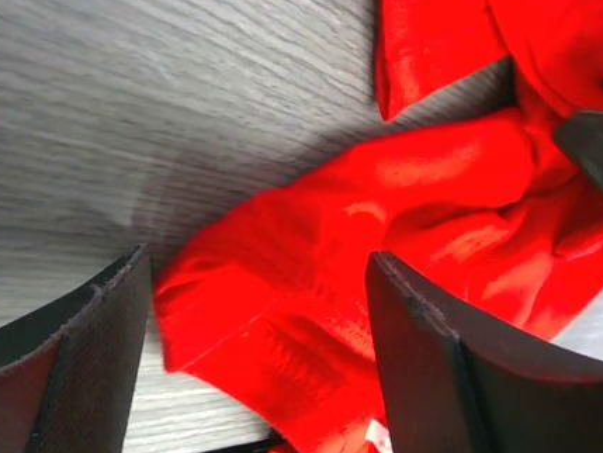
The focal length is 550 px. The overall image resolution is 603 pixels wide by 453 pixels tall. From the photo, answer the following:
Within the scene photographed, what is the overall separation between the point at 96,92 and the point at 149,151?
2.1 centimetres

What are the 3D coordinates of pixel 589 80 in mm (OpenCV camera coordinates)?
(111, -56, 214)

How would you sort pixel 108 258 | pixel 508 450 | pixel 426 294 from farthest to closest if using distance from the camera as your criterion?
pixel 108 258 → pixel 426 294 → pixel 508 450

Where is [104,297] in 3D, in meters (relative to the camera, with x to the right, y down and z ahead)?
(-0.038, 0.013, 0.104)

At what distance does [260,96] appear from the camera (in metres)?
0.149

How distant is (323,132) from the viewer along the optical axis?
172mm

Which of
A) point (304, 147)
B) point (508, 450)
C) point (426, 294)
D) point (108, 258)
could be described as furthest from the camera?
point (304, 147)

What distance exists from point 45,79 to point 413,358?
0.091m

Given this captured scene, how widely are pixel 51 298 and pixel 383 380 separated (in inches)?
3.25

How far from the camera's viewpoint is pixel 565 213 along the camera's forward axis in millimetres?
235

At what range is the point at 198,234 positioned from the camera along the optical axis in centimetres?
15.2

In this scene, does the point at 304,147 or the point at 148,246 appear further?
the point at 304,147

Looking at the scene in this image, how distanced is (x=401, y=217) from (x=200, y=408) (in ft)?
0.320

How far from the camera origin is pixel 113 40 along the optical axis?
0.115 metres

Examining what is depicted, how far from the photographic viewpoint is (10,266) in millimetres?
125

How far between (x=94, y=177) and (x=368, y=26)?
0.301ft

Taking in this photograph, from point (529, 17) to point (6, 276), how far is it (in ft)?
0.593

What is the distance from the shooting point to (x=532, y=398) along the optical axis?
59 mm

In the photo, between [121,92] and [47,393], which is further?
[121,92]

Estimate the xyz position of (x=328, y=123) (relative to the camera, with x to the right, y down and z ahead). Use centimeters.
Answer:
(0.8, -3.2, 17.2)

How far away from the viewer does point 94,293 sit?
0.106 metres

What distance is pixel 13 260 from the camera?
0.124 meters

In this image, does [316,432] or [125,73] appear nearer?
[125,73]
